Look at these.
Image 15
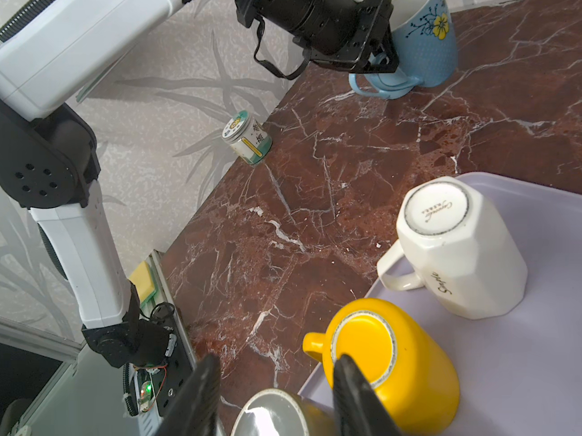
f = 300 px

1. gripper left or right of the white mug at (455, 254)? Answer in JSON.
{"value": "left"}
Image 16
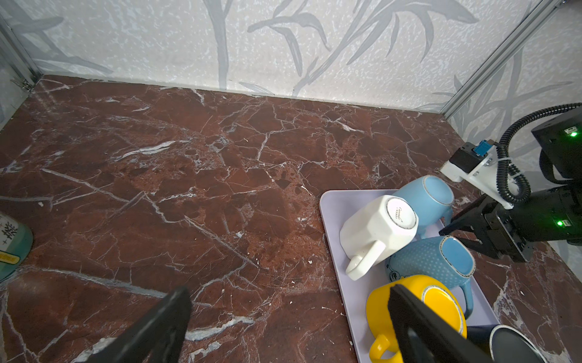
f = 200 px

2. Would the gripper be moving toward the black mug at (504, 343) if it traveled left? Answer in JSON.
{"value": false}
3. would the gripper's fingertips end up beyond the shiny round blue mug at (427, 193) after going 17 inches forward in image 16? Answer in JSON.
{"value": true}
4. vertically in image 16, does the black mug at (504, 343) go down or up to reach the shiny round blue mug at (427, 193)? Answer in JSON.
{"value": "up"}
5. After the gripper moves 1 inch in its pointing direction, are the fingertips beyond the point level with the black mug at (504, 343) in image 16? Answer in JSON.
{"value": false}
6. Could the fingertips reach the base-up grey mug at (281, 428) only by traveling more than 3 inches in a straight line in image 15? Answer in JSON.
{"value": true}
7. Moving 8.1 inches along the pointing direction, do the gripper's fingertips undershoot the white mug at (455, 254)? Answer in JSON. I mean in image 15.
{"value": false}
